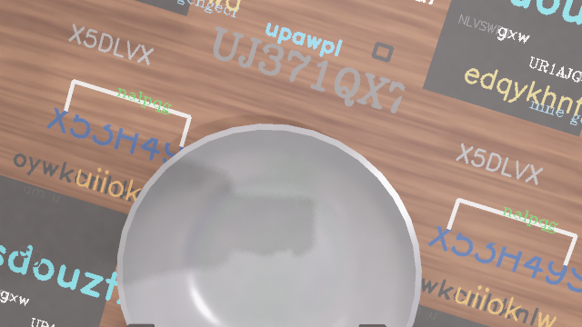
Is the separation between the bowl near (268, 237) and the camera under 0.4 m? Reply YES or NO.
YES.
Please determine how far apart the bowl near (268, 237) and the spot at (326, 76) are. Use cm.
Roughly 9.8 cm.
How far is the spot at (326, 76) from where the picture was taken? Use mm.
Roughly 243 mm.
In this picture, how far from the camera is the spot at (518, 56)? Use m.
Roughly 0.240 m.
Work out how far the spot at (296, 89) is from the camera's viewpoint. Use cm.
Roughly 24.4 cm.
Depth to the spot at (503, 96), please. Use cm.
Roughly 24.1 cm.
